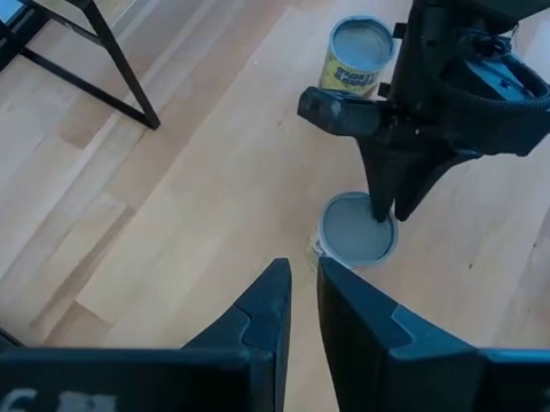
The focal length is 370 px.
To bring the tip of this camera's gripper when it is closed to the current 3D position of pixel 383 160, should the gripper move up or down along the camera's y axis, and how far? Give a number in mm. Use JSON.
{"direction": "up", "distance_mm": 53}

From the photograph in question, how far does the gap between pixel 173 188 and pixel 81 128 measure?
129 mm

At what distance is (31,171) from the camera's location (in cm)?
39.5

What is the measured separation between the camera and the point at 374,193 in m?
0.297

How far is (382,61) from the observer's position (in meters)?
0.359

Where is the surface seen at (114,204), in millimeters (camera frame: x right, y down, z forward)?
(-172, -2, 389)

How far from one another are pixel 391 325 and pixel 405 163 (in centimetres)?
22.5

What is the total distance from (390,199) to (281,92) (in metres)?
0.209

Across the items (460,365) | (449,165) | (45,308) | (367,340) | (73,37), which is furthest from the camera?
(73,37)

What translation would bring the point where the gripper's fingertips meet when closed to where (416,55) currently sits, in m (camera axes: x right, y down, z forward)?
(0.082, -0.115, 0.127)

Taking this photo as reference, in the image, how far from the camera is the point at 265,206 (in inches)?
15.60

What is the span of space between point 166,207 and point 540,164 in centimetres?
41.8

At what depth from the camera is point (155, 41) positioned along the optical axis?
0.446 meters

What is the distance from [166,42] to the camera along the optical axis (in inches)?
17.58

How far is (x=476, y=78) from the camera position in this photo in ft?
0.706

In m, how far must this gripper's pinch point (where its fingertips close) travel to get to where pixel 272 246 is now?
0.276

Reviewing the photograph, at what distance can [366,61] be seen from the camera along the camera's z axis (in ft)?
1.176

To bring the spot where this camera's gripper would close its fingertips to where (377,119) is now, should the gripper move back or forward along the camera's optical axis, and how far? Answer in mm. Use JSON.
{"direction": "forward", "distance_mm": 129}

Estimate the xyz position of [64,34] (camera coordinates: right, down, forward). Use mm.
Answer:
(-256, -209, 443)

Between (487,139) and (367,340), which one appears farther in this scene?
(487,139)

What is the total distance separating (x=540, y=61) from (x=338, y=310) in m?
0.531

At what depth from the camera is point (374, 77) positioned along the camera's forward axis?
0.363m

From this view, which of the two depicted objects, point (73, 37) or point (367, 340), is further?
point (73, 37)

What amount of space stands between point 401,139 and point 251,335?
218 millimetres

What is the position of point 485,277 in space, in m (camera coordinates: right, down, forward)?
(0.217, 0.074, 0.385)

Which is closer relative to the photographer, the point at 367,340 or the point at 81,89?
the point at 367,340

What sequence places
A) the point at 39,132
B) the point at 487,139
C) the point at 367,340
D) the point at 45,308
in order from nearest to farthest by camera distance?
the point at 367,340
the point at 487,139
the point at 45,308
the point at 39,132
